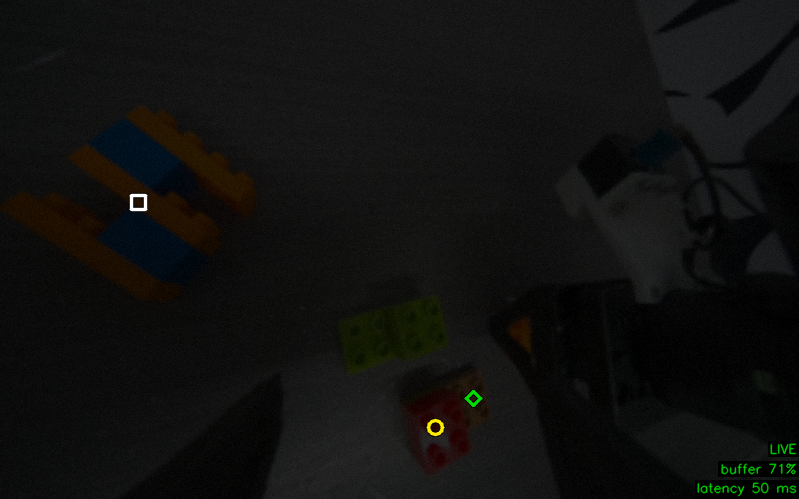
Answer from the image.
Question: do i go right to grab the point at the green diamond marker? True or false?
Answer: true

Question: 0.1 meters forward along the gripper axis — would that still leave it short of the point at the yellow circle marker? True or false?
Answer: false

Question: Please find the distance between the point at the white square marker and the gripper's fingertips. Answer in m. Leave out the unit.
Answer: 0.149

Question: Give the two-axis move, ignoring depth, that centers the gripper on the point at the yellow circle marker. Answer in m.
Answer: right by 0.019 / down by 0.083

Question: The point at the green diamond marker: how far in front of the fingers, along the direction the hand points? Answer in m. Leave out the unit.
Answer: 0.068

